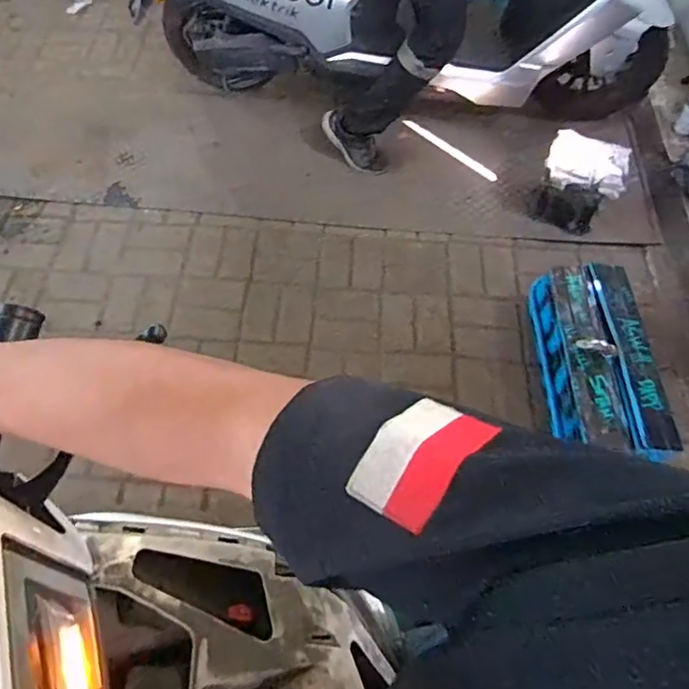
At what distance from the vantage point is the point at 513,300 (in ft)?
5.636

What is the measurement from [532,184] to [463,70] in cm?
45.0

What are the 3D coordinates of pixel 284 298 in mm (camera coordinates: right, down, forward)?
(-193, -153, 1769)

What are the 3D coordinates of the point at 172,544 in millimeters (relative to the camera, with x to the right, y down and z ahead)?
(-187, 213, 620)

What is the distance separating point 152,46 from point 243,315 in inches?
54.74

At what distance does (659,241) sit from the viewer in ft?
5.935

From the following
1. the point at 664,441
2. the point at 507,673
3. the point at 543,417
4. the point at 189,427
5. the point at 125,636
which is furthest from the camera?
the point at 543,417

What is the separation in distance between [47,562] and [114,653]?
245 mm

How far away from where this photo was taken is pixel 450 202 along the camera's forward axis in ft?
6.529

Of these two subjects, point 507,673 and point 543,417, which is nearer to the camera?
point 507,673

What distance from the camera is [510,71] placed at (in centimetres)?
183.1

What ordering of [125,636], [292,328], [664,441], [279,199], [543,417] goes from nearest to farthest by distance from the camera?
[125,636]
[664,441]
[543,417]
[292,328]
[279,199]

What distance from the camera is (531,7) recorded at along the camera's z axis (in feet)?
5.567

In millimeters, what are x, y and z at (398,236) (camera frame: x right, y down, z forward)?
(178, -365, 1849)

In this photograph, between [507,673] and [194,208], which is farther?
[194,208]

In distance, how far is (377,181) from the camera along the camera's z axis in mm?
1992

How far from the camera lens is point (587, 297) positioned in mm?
1517

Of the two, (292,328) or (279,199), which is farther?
(279,199)

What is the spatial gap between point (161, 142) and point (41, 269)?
2.055ft

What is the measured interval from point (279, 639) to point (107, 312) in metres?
1.306

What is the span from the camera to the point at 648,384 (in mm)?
1394

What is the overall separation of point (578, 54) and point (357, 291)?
3.511 feet

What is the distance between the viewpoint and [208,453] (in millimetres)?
311
